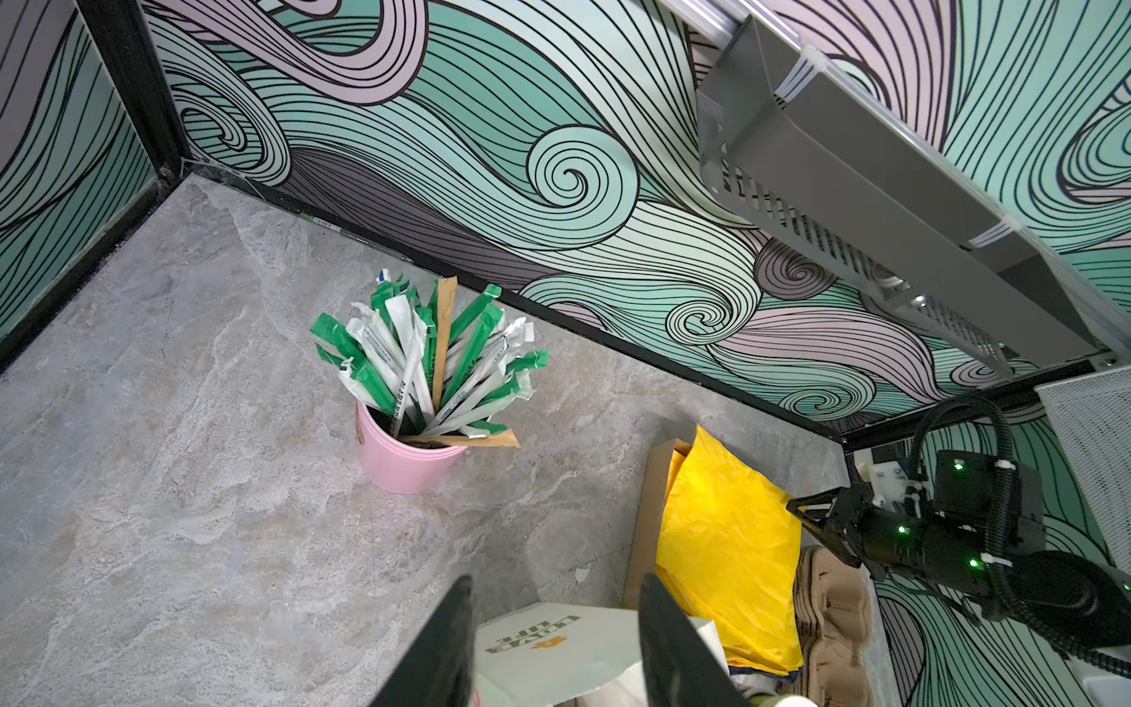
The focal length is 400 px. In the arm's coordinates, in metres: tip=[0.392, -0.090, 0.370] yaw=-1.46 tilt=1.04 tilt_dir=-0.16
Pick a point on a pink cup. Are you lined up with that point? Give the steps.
Pink cup: pixel (406, 469)
Where the gripper would land if lowered vertically: (401, 598)
Gap right in the image ~ -0.022 m
Gap up in the image ~ 0.088 m
Image right, in the arm's axes = (cos(yaw), sin(yaw)) = (cos(-1.46), sin(-1.46)) = (0.111, -0.994)
Image up, in the arm's axes = (-sin(yaw), cos(yaw)) = (0.994, 0.111)
Move = gap right * image right + gap up * image up = -0.022 * (0.111, -0.994) + 0.088 * (0.994, 0.111) = (0.085, 0.032) m
Target = tip + move = (0.392, -0.090) + (0.085, 0.032) = (0.477, -0.058) m
Distance to move = sqrt(0.085**2 + 0.032**2) = 0.091 m
Lined up (within 0.02 m)? 0.091 >= 0.02, so no
